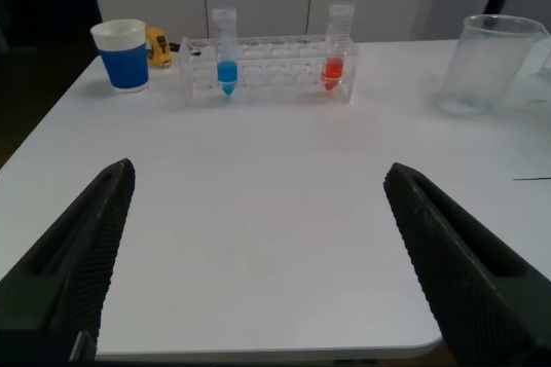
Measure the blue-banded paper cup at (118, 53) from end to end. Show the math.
Physical size ≈ 10.8 cm
Opposite edges: (117, 19), (121, 91)
Size in pixels = √((121 - 117)² + (91 - 19)²) = 72 px
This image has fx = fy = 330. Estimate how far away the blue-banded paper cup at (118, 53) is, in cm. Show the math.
Depth = focal length × physical size / size in pixels = 330 × 10.8 / 72 = 49.5 cm
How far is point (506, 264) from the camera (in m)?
0.073
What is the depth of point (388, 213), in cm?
30.0
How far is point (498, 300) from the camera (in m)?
0.065
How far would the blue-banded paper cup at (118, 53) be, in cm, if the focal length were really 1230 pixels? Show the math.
Depth = focal length × physical size / size in pixels = 1230 × 10.8 / 72 = 184.5 cm
